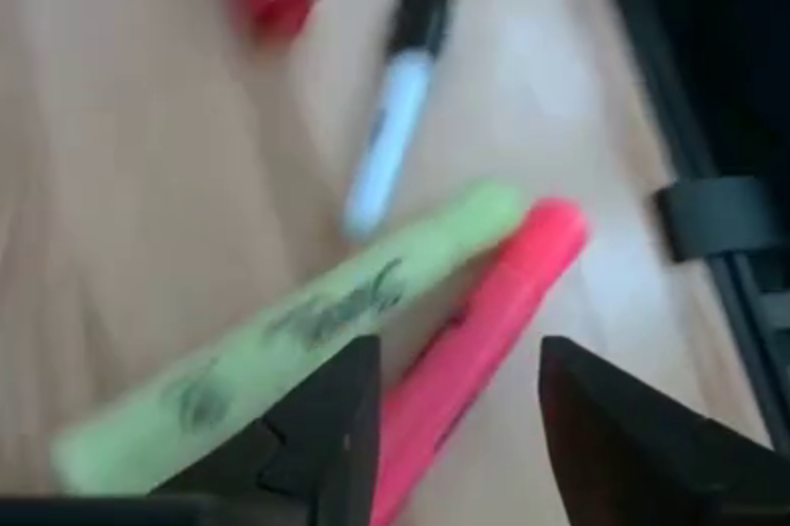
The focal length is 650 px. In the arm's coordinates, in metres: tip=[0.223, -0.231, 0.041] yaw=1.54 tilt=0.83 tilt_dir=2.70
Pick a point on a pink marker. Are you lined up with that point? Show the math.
Pink marker: pixel (427, 403)
Where the gripper would land, going straight down: (391, 402)
Offset right in the image ~ 0.008 m
Offset up in the image ~ 0.000 m
Image right, in the arm's axes = (cos(yaw), sin(yaw)) = (cos(1.54), sin(1.54)) = (0.031, 1.000)
Image up, in the arm's axes = (-sin(yaw), cos(yaw)) = (-1.000, 0.031)
Move = offset right * image right + offset up * image up = 0.008 * (0.031, 1.000) + 0.000 * (-1.000, 0.031) = (0.000, 0.008) m
Target = tip + move = (0.223, -0.231) + (0.000, 0.008) = (0.223, -0.223) m
Distance to move = sqrt(0.000**2 + 0.008**2) = 0.008 m
Lined up (within 0.02 m)? 0.008 < 0.02, so yes
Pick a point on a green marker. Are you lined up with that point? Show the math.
Green marker: pixel (177, 417)
Where the gripper would land, going straight down: (391, 402)
Offset right in the image ~ -0.043 m
Offset up in the image ~ -0.006 m
Image right, in the arm's axes = (cos(yaw), sin(yaw)) = (cos(1.54), sin(1.54)) = (0.031, 1.000)
Image up, in the arm's axes = (-sin(yaw), cos(yaw)) = (-1.000, 0.031)
Move = offset right * image right + offset up * image up = -0.043 * (0.031, 1.000) + (-0.006) * (-1.000, 0.031) = (0.005, -0.043) m
Target = tip + move = (0.223, -0.231) + (0.005, -0.043) = (0.228, -0.274) m
Distance to move = sqrt(0.005**2 + (-0.043)**2) = 0.043 m
Lined up (within 0.02 m)? 0.043 >= 0.02, so no
